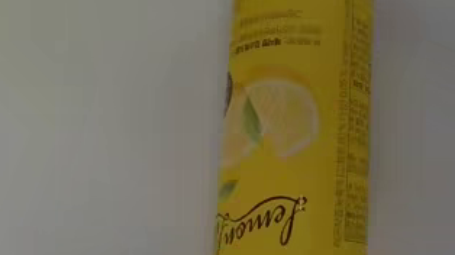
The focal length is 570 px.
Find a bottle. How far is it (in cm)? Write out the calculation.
Position in the image: (290, 225)
Edges: (222, 165), (367, 169)
Apparent size = sqrt((367 - 222)**2 + (169 - 165)**2) = 145 px
Real size ~ 5.8 cm
Depth = focal length * real size / apparent size = 570 * 5.8 / 145 = 22.8 cm
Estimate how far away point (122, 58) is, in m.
0.314
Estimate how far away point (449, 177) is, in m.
0.254
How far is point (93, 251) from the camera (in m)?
0.288
